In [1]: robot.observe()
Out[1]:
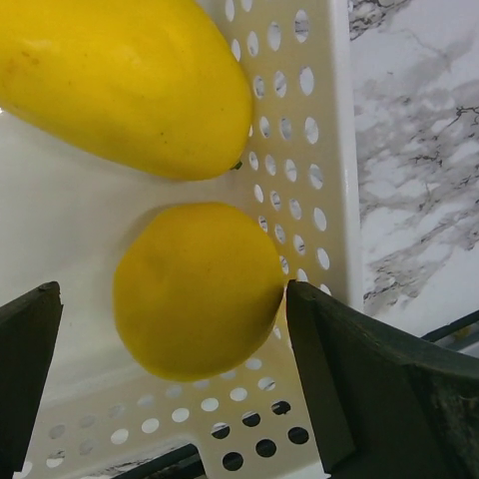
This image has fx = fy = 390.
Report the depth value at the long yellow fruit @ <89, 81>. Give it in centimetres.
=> 11.7
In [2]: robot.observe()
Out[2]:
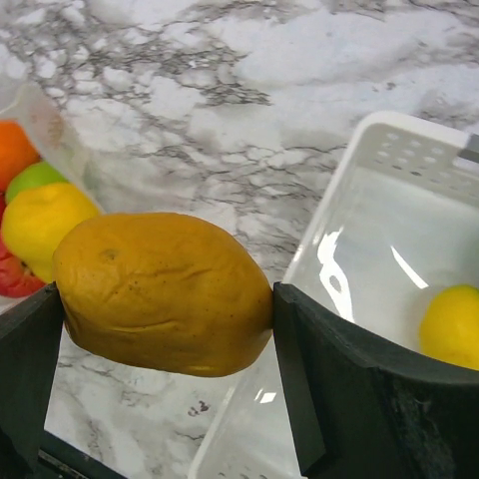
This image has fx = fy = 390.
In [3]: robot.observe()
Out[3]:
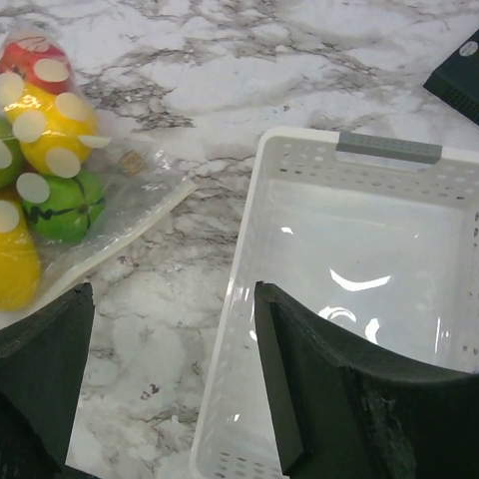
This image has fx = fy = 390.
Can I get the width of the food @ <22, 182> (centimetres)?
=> 7.4
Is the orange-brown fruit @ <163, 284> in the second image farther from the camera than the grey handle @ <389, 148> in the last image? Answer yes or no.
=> no
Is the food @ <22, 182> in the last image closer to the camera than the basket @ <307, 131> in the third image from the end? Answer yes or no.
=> no
